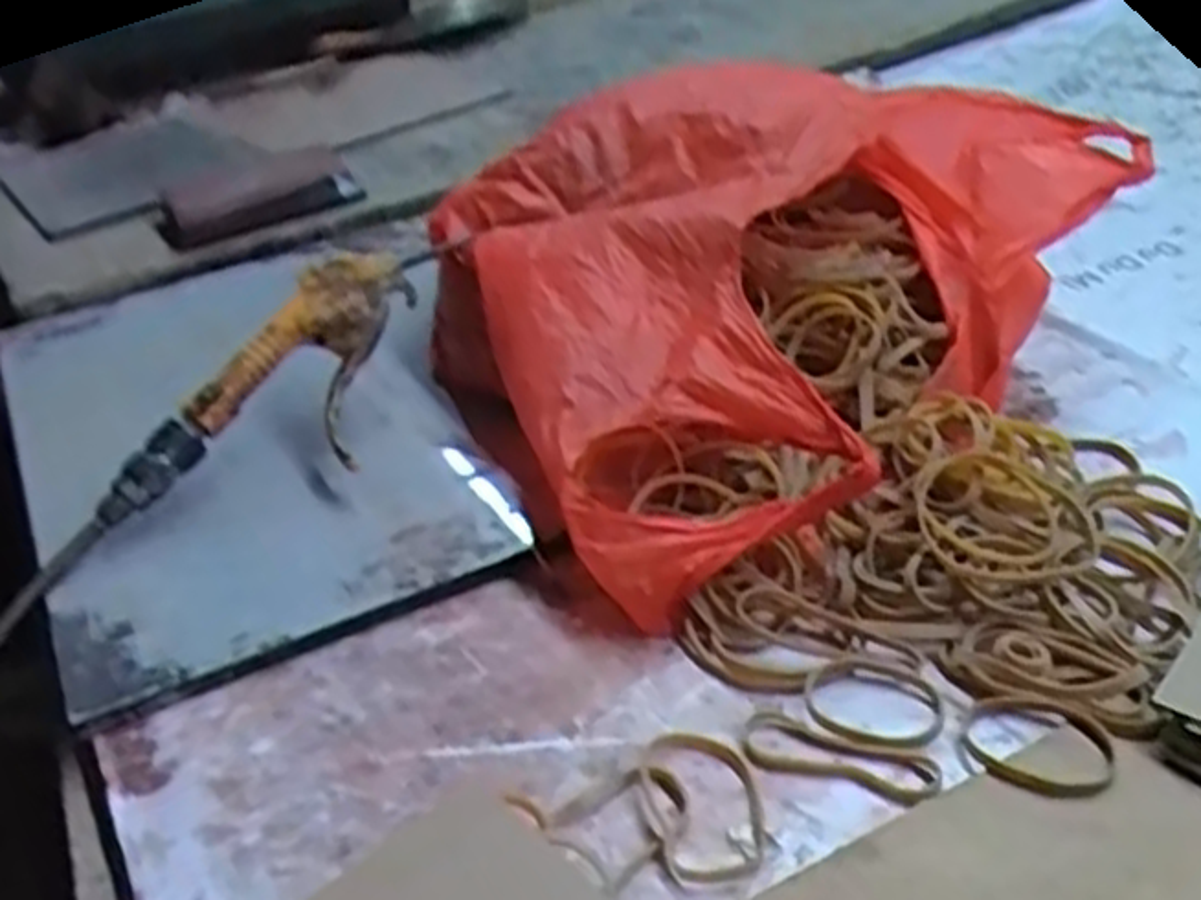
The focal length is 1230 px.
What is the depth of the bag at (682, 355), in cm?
63.8
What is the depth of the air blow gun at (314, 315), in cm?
62.1
